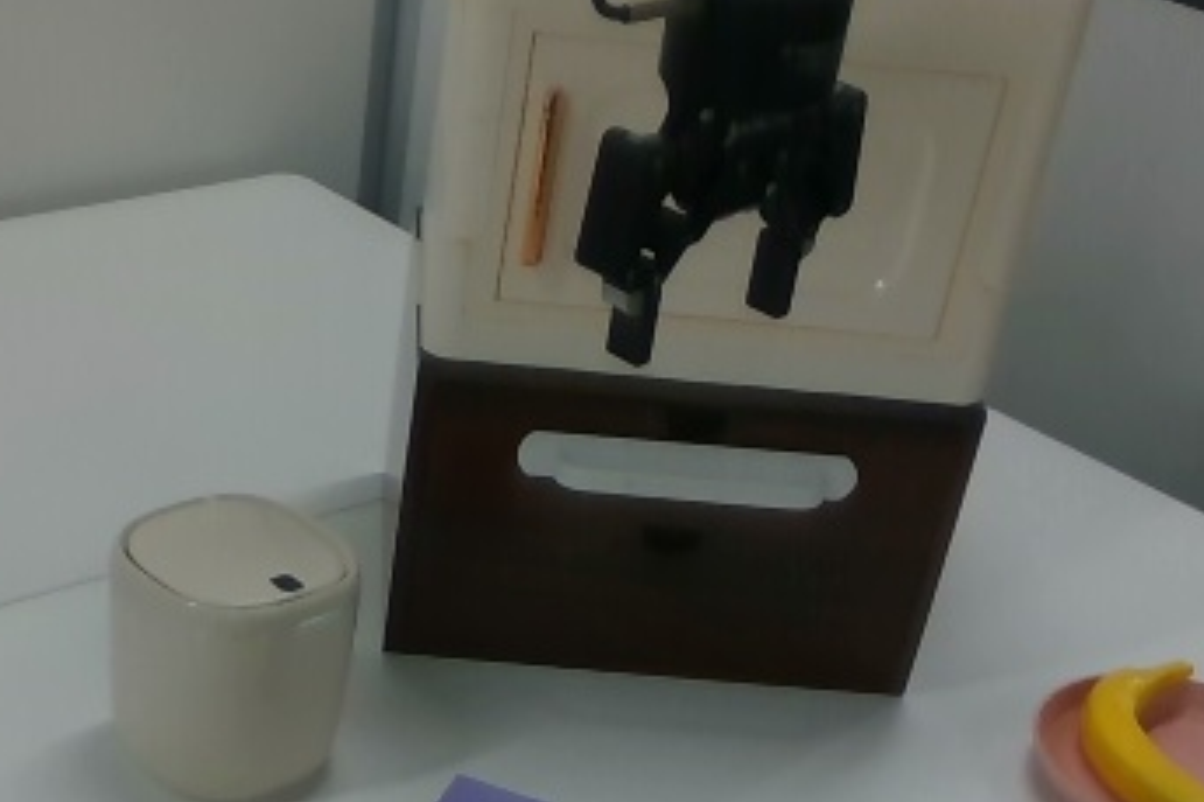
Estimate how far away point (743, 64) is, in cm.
86.7
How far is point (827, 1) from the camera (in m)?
0.87
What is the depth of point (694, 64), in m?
0.88
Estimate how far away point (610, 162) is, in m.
0.89
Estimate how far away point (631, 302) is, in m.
0.93
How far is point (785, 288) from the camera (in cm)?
98.6
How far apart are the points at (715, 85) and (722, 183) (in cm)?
4.4
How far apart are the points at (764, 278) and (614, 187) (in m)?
0.13
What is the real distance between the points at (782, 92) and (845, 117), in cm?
8.3
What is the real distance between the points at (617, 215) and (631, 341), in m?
0.06
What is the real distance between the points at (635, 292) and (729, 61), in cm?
10.4
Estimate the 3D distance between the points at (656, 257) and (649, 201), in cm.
3.1
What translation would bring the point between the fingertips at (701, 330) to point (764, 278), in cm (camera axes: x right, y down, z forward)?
3.2, -2.8, 1.8
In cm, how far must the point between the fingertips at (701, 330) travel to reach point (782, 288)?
4.6
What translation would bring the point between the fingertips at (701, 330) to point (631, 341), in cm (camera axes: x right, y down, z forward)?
-3.7, 1.1, -4.0
